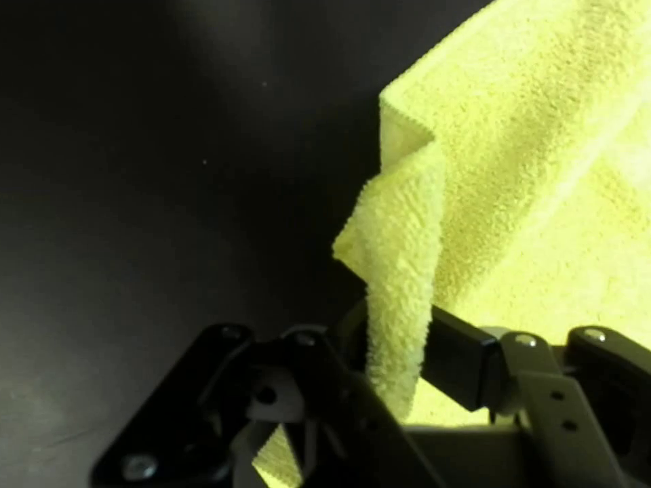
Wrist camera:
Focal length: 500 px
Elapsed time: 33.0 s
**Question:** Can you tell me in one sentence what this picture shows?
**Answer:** A black robotic gripper is at a folded part of a fuzzy yellow towel on a dark surface.

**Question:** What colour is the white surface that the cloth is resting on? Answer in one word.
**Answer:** Black

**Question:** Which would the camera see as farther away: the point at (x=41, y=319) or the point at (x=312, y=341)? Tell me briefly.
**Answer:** Looks like the point at (x=41, y=319).

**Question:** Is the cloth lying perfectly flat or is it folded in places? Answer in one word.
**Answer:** Folded

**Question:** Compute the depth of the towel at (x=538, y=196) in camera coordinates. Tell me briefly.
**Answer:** Roughly 7.0 inches from the viewpoint.

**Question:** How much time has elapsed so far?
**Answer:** 33.0 seconds

